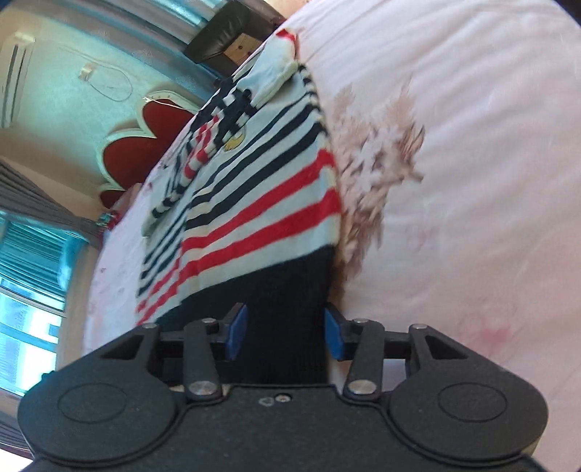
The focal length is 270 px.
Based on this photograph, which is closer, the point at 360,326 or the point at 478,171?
the point at 360,326

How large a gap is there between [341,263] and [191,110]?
6.226 feet

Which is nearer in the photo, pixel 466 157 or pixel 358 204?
pixel 466 157

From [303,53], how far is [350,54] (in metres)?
0.113

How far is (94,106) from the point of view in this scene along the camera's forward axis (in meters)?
1.466

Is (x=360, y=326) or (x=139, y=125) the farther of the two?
(x=139, y=125)

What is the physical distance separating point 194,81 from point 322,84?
5.243 ft

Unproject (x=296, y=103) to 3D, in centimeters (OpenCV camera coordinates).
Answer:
(1.3, -15.7, 26.6)

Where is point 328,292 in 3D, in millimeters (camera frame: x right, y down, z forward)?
(27, 28, 166)

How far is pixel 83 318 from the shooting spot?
1709 mm

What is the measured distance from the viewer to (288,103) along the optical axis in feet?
0.921

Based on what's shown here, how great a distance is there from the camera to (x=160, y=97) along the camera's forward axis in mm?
1517

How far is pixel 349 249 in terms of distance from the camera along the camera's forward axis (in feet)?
0.546

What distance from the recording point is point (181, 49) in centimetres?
121.9

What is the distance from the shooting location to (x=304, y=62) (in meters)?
0.299

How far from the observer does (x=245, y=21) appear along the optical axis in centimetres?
106.5

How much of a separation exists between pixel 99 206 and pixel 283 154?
2.672 metres

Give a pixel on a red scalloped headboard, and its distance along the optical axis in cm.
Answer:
(145, 134), 171.3 cm
